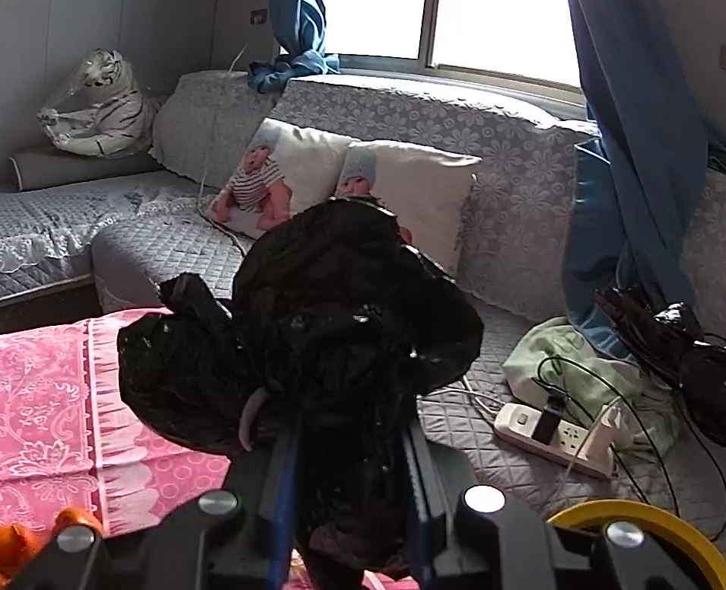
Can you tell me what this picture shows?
A gripper holds a crumpled black plastic bag in a living room, with a grey quilted sofa under a bright window behind it.
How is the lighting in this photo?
Bright daylight from the window is overexposed, while the dark areas in front of it lose detail.
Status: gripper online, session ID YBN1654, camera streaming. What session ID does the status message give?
YBN1654
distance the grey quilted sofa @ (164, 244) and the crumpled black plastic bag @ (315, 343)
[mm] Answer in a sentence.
A string stretched from the grey quilted sofa @ (164, 244) to the crumpled black plastic bag @ (315, 343) would measure 1201 millimetres.
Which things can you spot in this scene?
There are black plastic bags, a grey sofa, pillows with a baby print, a toy white tiger, blue curtains, a power strip, a pink cloth and some orange round items.
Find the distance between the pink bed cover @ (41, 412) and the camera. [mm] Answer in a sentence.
Relative to the camera, the pink bed cover @ (41, 412) sits at a depth of 387 millimetres.
